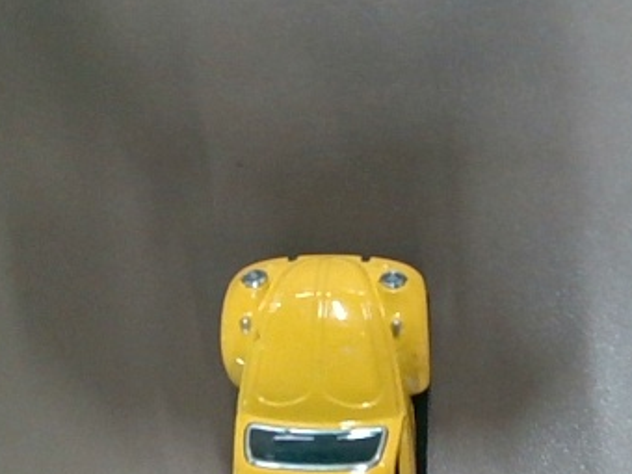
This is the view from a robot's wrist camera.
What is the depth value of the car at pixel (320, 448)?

14.0 cm

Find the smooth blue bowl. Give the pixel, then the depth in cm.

no smooth blue bowl visible

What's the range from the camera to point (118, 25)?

17.4 cm

